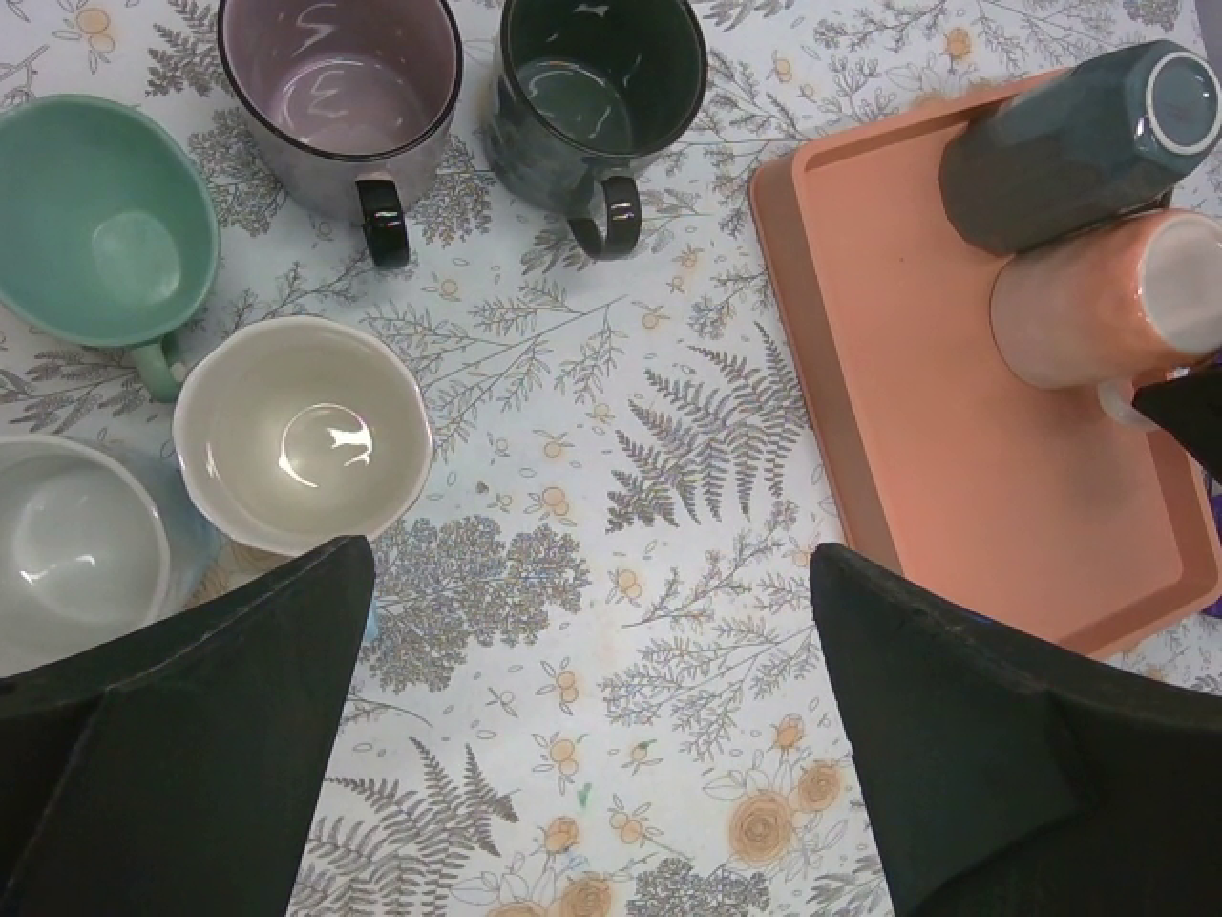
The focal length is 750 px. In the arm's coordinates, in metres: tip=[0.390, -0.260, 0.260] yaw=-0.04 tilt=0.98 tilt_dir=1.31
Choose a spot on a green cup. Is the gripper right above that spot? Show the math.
Green cup: pixel (107, 218)
Going straight down, the gripper lands at: (448, 529)
Gap right in the picture ≈ -0.153 m
Gap up in the picture ≈ 0.136 m
Picture right, in the arm's axes = (cos(yaw), sin(yaw)) = (cos(-0.04), sin(-0.04)) = (0.999, -0.040)
Picture up, in the arm's axes = (-sin(yaw), cos(yaw)) = (0.040, 0.999)
Move = gap right × picture right + gap up × picture up = -0.153 × (0.999, -0.040) + 0.136 × (0.040, 0.999) = (-0.147, 0.142) m
Goal = tip + move = (0.390, -0.260) + (-0.147, 0.142) = (0.243, -0.118) m
Length of the move = √((-0.147)² + 0.142²) = 0.204 m
Lined up (within 0.02 m)? 0.204 ≥ 0.02, so no
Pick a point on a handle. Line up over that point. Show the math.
Handle: pixel (621, 195)
Going straight down, the gripper lands at: (448, 529)
Gap right in the picture ≈ 0.060 m
Gap up in the picture ≈ 0.143 m
Picture right, in the arm's axes = (cos(yaw), sin(yaw)) = (cos(-0.04), sin(-0.04)) = (0.999, -0.040)
Picture up, in the arm's axes = (-sin(yaw), cos(yaw)) = (0.040, 0.999)
Move = gap right × picture right + gap up × picture up = 0.060 × (0.999, -0.040) + 0.143 × (0.040, 0.999) = (0.066, 0.140) m
Goal = tip + move = (0.390, -0.260) + (0.066, 0.140) = (0.456, -0.120) m
Length of the move = √(0.066² + 0.140²) = 0.155 m
Lined up to begin with (within 0.02 m)? 0.155 ≥ 0.02, so no
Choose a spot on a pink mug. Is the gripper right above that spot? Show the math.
Pink mug: pixel (1114, 304)
Going straight down, the gripper lands at: (448, 529)
Gap right in the picture ≈ 0.322 m
Gap up in the picture ≈ 0.116 m
Picture right, in the arm's axes = (cos(yaw), sin(yaw)) = (cos(-0.04), sin(-0.04)) = (0.999, -0.040)
Picture up, in the arm's axes = (-sin(yaw), cos(yaw)) = (0.040, 0.999)
Move = gap right × picture right + gap up × picture up = 0.322 × (0.999, -0.040) + 0.116 × (0.040, 0.999) = (0.326, 0.103) m
Goal = tip + move = (0.390, -0.260) + (0.326, 0.103) = (0.716, -0.157) m
Length of the move = √(0.326² + 0.103²) = 0.342 m
Lined up (within 0.02 m)? 0.342 ≥ 0.02, so no
